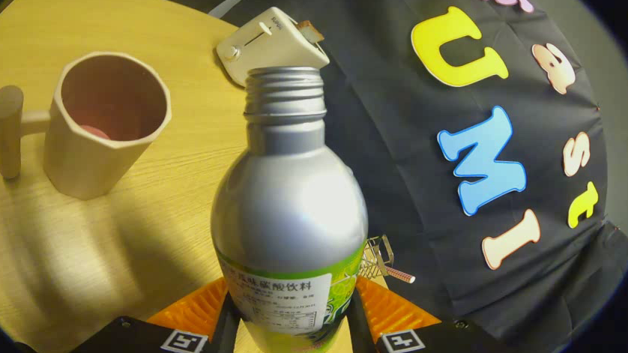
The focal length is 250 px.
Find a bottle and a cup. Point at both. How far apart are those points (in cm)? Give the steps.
Bottle: at (288, 212), depth ≈ 7.5 cm
Cup: at (106, 120), depth ≈ 17.0 cm
Offset in the image plane ≈ 19.0 cm
Depth offset = 17.0 - 7.5 = 9.5 cm
Distance = √(offset in the image plane² + depth offset²) = √(19.0² + 9.5²) = 21.2 cm
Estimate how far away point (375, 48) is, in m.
0.617
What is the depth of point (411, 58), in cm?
59.1
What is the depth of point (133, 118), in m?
0.165
